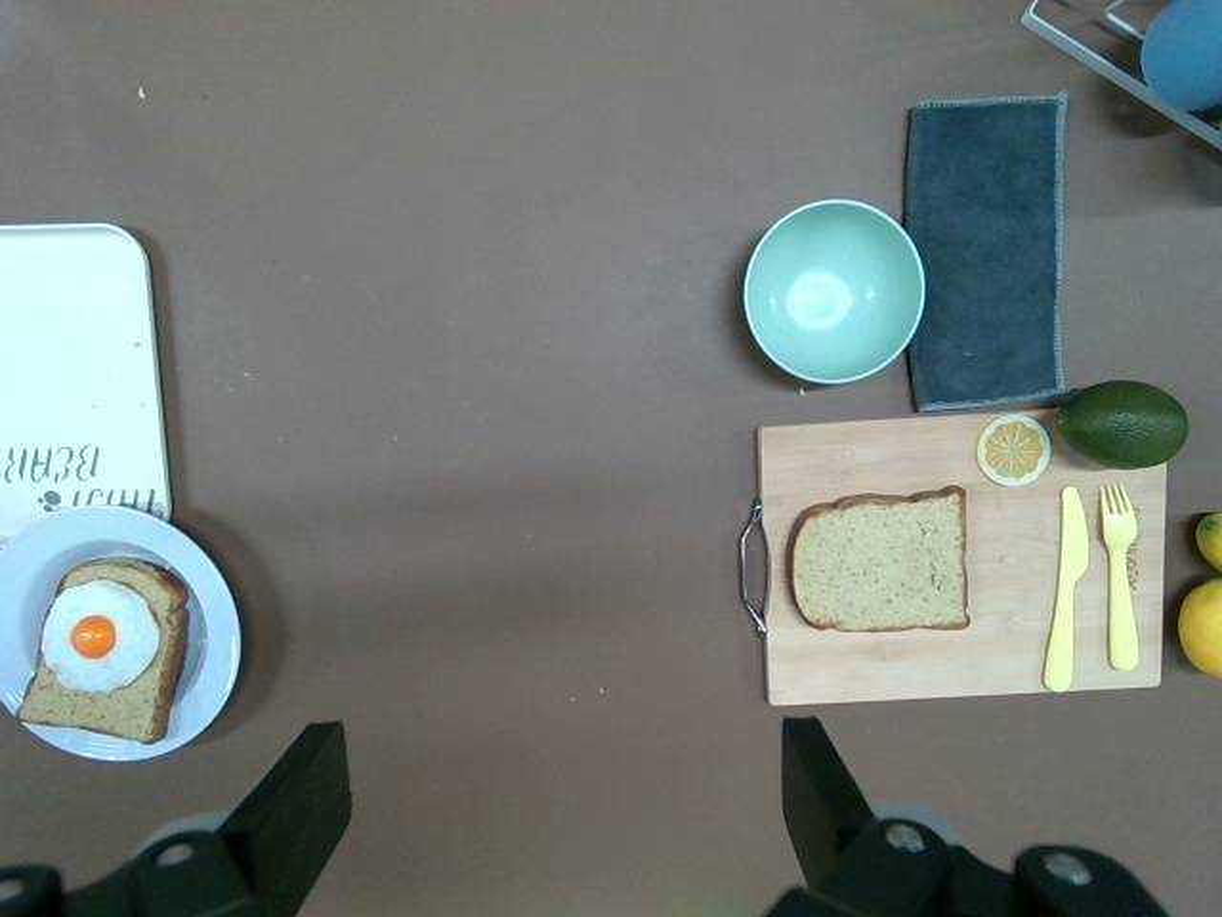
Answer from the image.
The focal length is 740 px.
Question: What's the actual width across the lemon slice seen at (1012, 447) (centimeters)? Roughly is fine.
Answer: 6 cm

